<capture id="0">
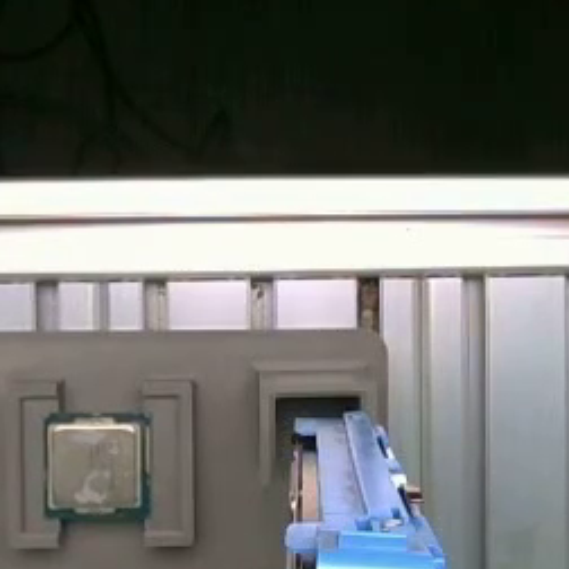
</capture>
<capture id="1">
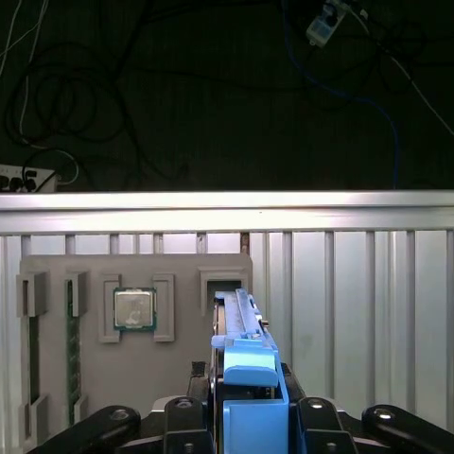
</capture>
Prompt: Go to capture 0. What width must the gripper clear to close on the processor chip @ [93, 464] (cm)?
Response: 3.6cm

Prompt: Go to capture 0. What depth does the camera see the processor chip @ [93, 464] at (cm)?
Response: 30.9cm

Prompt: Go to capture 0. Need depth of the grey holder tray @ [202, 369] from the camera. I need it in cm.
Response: 32.2cm

